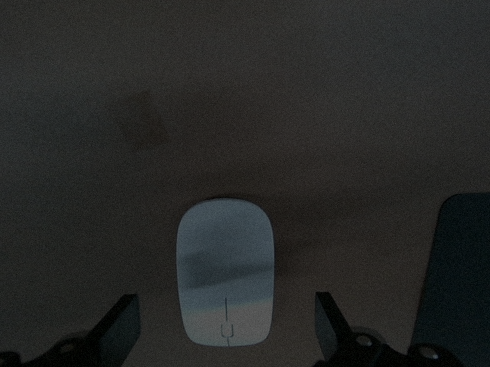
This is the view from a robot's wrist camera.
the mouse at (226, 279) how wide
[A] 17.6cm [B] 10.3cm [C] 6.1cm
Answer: [C] 6.1cm
